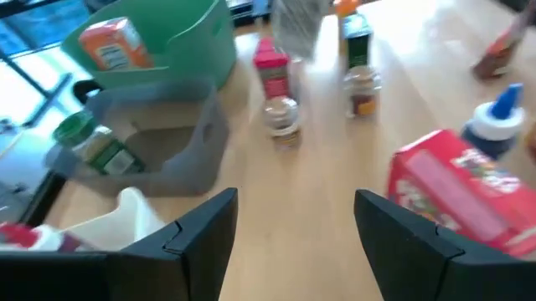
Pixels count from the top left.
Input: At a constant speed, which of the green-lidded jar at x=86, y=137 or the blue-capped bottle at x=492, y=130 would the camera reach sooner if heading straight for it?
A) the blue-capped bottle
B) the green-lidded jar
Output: A) the blue-capped bottle
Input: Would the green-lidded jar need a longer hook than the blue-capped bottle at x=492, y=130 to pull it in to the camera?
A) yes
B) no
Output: A) yes
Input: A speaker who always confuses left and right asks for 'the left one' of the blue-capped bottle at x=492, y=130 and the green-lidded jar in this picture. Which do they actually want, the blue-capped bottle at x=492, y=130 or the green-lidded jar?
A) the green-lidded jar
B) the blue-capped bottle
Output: B) the blue-capped bottle
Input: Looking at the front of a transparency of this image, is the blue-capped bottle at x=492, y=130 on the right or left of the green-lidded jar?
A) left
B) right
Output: B) right
